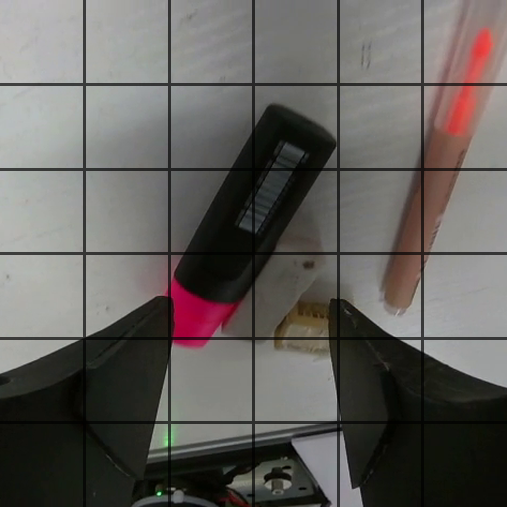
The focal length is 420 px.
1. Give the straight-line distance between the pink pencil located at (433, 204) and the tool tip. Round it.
7 cm.
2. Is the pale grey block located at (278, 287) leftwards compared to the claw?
Nope.
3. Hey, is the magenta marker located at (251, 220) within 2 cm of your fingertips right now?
Nope.
